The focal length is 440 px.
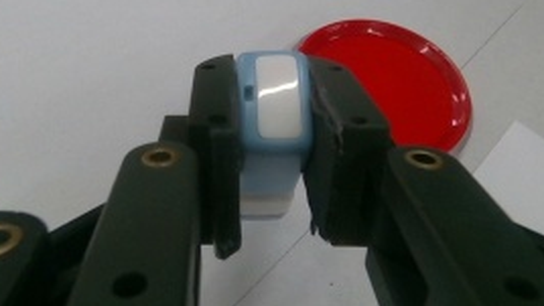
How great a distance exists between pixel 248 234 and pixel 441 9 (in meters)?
0.166

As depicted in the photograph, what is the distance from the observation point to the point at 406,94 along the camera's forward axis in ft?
0.609

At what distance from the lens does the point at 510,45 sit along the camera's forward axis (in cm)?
23.1

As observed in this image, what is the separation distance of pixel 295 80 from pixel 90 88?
0.369 feet

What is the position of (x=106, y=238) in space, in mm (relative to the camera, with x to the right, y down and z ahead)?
(-23, 12, 59)

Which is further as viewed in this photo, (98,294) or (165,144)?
(165,144)

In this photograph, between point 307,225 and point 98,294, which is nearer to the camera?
point 98,294

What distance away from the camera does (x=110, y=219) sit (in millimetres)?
63

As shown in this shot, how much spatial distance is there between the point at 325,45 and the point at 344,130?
117 mm

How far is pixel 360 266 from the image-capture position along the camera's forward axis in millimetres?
157

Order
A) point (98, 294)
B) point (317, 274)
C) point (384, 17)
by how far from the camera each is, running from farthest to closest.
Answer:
point (384, 17)
point (317, 274)
point (98, 294)

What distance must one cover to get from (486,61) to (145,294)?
217 mm

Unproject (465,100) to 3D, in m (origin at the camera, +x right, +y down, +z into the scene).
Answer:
(0.079, -0.022, 0.186)

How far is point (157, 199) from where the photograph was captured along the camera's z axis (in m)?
0.068

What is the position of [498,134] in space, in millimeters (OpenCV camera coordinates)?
(97, -8, 198)

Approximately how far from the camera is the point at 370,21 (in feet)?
0.658

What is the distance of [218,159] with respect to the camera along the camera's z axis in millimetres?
85

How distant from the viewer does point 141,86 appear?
185 millimetres

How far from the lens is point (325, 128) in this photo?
3.59 inches

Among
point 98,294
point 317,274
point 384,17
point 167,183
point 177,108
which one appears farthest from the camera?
point 384,17

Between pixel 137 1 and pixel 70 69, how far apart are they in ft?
0.173

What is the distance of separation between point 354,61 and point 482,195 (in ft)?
0.416

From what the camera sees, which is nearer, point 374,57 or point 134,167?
point 134,167
